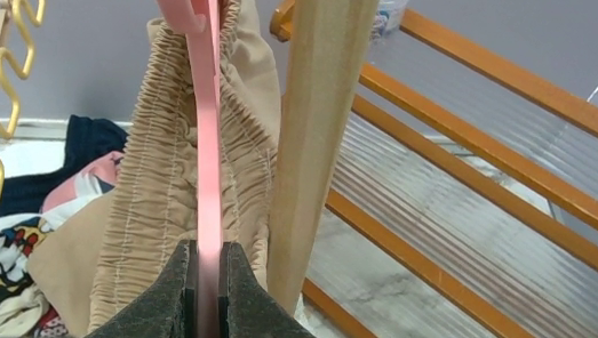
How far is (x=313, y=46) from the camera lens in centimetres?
11.3

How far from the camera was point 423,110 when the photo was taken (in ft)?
1.39

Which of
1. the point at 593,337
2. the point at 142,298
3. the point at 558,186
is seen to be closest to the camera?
the point at 142,298

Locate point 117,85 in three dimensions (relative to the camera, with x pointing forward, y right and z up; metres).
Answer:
(0.701, -0.265, 0.123)

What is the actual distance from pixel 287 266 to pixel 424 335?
0.47 meters

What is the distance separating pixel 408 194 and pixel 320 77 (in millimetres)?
627

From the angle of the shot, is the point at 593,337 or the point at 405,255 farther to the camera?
the point at 593,337

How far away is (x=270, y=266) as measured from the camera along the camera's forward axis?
19.6 centimetres

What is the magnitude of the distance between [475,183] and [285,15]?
10.61 inches

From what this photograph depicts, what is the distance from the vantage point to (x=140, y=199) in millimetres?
206

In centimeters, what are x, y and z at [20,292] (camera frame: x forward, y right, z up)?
(48.4, -29.4, -13.1)

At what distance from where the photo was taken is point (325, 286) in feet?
2.08

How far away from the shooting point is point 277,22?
465 millimetres

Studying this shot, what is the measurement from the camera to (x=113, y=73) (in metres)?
0.68

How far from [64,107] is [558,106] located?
0.65m

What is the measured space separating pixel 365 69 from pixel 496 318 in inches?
10.01

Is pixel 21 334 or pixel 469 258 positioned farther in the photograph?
pixel 469 258

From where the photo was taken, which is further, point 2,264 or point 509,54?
point 509,54

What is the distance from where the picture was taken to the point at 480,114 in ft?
1.57

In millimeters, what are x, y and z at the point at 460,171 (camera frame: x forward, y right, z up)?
(564, 172, -4)

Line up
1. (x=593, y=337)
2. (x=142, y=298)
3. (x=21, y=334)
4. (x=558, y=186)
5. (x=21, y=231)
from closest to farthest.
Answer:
(x=142, y=298) < (x=558, y=186) < (x=21, y=334) < (x=21, y=231) < (x=593, y=337)

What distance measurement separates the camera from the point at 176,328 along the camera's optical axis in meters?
0.08

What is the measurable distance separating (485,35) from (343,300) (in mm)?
368
